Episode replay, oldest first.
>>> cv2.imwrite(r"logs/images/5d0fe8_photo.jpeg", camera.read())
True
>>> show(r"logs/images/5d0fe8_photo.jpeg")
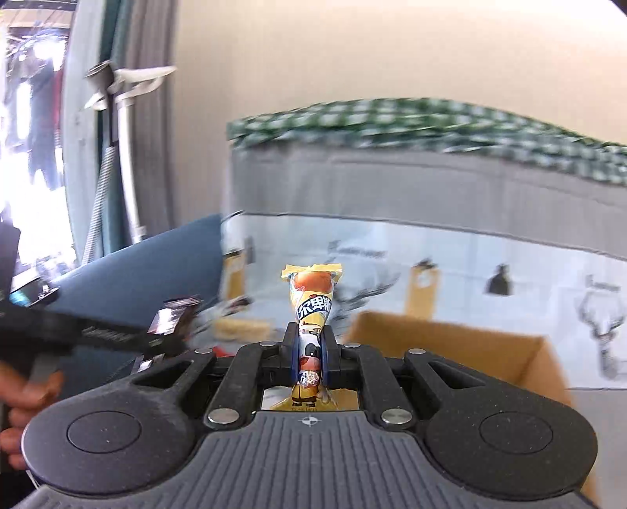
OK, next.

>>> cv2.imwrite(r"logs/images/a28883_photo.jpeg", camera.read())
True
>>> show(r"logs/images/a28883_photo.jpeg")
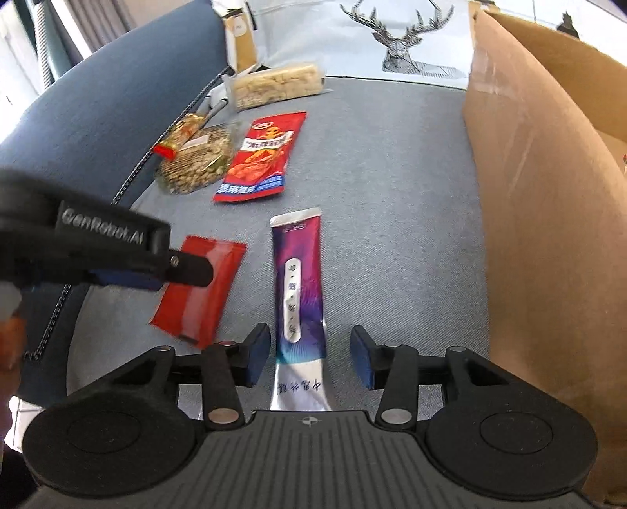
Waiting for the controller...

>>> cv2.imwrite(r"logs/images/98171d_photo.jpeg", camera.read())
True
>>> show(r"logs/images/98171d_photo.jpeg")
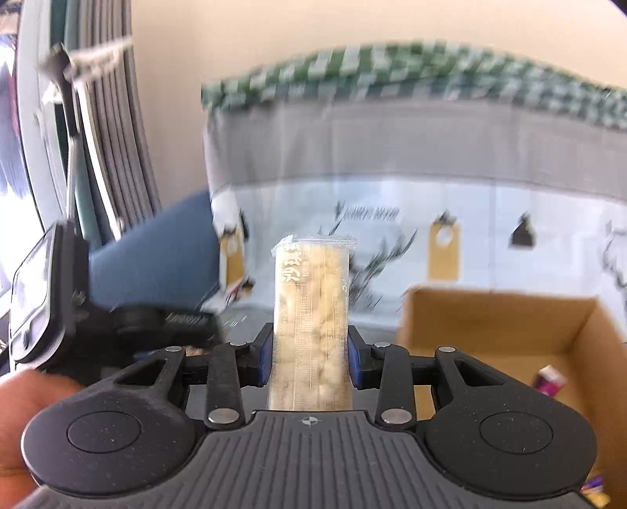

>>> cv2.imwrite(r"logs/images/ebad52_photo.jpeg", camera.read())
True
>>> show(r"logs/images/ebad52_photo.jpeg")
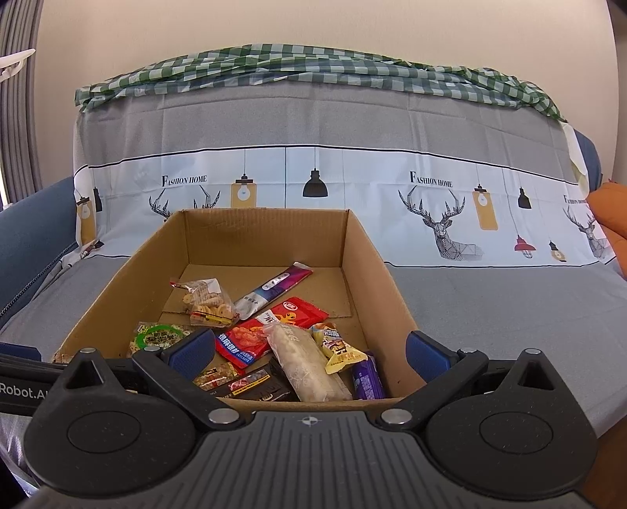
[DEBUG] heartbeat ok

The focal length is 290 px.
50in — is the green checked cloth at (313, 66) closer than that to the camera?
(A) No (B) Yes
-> (B)
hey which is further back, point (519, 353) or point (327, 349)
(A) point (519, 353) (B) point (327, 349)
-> (A)
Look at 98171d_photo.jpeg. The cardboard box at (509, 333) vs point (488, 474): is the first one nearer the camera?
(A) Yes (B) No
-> (B)
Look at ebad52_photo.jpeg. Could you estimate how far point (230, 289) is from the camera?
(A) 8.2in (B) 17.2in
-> (B)
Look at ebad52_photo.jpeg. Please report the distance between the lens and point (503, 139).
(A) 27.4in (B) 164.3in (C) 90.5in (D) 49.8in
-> (A)
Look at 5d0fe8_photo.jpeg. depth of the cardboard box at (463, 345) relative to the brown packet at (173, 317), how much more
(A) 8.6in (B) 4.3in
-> (B)
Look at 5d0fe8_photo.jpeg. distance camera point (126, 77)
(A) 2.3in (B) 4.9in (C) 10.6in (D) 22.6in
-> (D)
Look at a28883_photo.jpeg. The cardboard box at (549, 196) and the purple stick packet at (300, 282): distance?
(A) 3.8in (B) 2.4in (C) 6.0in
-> (C)
